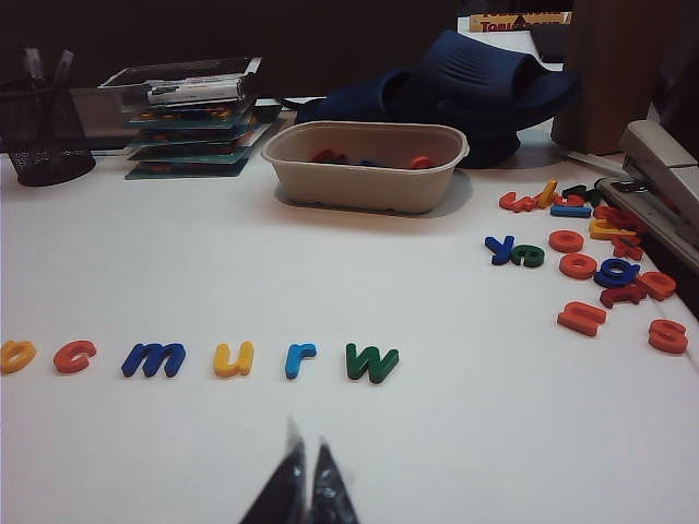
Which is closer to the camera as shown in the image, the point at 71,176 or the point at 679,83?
the point at 679,83

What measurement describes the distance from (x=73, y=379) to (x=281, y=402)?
0.431 feet

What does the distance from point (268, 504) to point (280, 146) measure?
0.450 m

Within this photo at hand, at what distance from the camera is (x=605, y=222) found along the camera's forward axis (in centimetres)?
40.6

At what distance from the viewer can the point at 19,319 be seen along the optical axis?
1.162ft

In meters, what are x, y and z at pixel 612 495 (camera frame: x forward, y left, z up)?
(0.221, -0.114, -0.104)

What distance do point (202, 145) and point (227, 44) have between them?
0.192 meters

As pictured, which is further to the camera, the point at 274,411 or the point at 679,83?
the point at 679,83

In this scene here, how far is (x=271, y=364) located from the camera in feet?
0.991

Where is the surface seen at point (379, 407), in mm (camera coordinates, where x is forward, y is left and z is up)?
(269, -13, -80)

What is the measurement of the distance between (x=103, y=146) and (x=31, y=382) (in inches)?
17.07

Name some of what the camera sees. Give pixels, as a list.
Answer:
- beige tray (367,167)

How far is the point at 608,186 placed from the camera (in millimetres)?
444

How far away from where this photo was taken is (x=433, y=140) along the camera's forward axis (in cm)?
48.9

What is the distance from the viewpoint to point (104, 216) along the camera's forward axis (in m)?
0.481

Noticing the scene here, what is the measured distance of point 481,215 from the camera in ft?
1.432

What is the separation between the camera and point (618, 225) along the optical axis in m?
0.399

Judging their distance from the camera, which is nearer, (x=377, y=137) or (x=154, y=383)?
(x=154, y=383)
